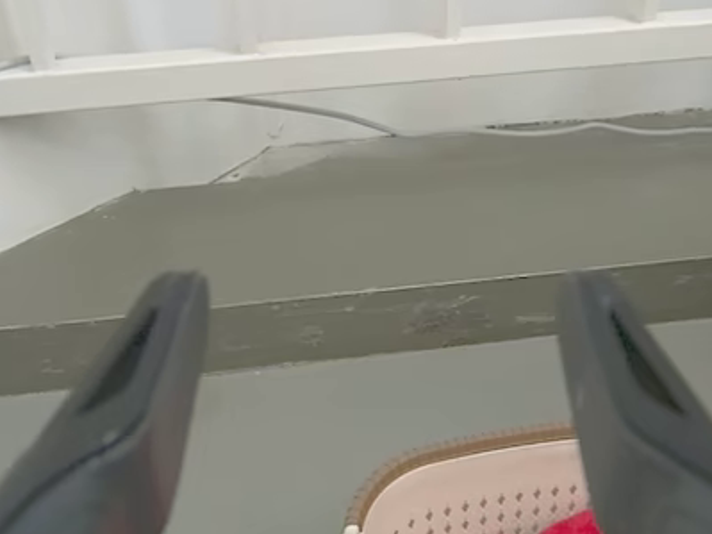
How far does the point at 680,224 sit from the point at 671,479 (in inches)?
33.86

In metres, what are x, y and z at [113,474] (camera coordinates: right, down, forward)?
(-0.022, 0.019, 0.080)

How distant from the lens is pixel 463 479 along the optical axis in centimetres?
56.0

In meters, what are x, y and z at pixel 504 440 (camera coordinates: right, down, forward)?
(0.093, 0.109, 0.553)

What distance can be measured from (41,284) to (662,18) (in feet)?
2.152

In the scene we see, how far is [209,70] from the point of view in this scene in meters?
0.809

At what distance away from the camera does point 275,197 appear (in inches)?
38.32

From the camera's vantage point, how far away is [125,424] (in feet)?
0.274

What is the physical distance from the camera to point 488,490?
57.0 centimetres

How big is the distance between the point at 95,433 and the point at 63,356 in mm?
761

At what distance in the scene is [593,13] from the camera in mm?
1067

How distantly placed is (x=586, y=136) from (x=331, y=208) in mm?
341

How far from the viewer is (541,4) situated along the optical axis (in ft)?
3.468

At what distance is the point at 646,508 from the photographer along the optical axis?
0.083m

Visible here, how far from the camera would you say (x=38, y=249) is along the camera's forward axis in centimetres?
89.9

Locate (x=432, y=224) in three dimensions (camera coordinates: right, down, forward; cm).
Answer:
(7.9, -4.5, 90.8)

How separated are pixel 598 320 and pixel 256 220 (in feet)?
2.776

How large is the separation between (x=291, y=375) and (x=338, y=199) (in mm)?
225
